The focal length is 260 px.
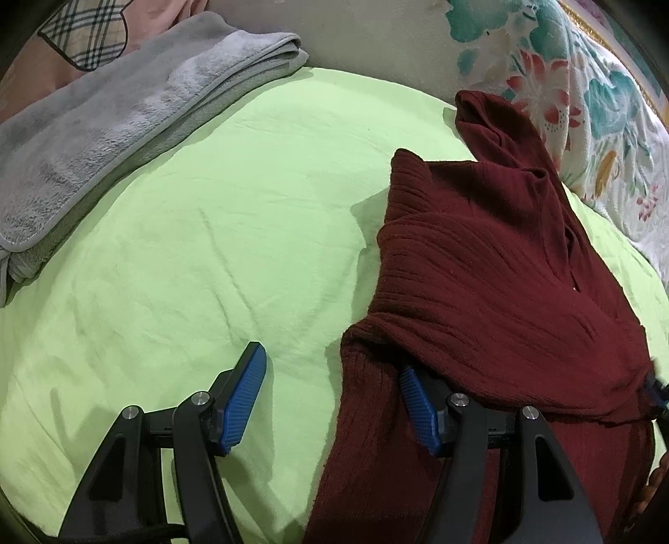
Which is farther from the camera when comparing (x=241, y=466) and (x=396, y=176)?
(x=396, y=176)

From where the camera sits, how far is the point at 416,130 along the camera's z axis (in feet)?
0.859

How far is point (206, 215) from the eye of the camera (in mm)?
161

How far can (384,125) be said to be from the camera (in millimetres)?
255

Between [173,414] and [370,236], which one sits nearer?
[173,414]

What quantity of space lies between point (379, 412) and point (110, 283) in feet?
0.571

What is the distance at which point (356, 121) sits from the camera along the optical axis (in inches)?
9.83

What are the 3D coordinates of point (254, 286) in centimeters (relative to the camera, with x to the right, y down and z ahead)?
(-4.3, 0.2, 14.0)

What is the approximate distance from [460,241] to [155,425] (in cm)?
16.4

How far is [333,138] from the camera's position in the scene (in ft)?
0.754

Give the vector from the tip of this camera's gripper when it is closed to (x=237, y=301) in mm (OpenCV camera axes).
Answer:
(-50, -25, 3)

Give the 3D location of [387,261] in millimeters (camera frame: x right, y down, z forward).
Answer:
(30, -11, 131)

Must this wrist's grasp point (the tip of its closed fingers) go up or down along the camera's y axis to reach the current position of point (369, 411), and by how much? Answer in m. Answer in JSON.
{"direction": "down", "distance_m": 0.022}

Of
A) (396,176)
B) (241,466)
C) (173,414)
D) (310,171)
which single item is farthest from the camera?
(310,171)

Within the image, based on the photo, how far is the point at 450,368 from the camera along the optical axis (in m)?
0.098

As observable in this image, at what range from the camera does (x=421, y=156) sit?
0.783 feet

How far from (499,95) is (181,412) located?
52.3cm

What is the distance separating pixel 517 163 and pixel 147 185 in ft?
1.313

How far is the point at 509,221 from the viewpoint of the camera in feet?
0.638

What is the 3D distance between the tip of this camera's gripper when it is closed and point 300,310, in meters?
0.026

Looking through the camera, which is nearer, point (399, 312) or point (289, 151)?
point (399, 312)

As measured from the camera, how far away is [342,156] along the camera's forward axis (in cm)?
21.9

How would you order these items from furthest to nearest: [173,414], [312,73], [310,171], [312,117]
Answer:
[312,73] > [312,117] > [310,171] > [173,414]

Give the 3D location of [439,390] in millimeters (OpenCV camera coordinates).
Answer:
(40, 39, 83)

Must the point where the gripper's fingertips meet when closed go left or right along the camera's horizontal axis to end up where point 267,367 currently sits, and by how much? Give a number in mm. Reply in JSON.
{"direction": "left", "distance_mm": 30}

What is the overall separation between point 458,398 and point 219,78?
0.348 m

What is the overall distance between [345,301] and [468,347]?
71mm
